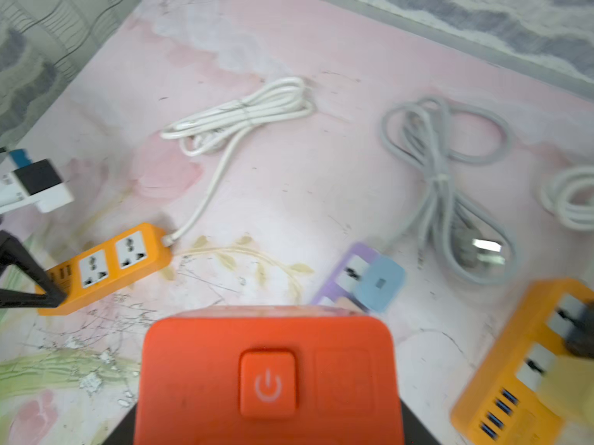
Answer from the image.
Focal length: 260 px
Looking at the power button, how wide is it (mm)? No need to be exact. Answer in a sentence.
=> The power button is approximately 12 millimetres in width.
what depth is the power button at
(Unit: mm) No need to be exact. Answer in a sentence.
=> The range from the camera to the power button is 56 millimetres.
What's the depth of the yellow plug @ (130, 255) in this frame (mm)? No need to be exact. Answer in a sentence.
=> The camera sees the yellow plug @ (130, 255) at a depth of 302 millimetres.
